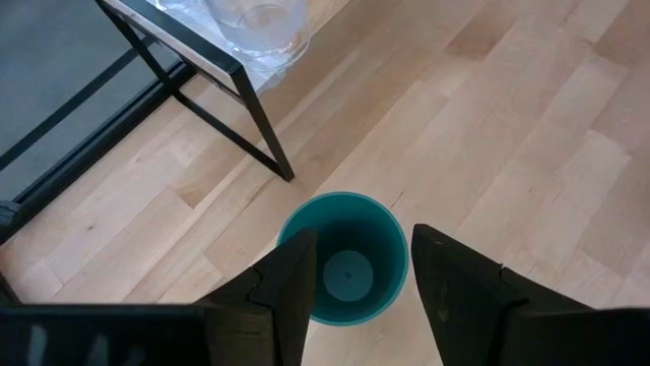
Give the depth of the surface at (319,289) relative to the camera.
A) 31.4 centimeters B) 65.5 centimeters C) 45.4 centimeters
A
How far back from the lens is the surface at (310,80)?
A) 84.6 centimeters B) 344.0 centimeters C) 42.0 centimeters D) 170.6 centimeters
C
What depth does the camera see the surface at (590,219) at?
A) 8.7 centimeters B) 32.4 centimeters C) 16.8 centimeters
B
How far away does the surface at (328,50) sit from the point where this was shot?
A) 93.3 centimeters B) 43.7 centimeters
B
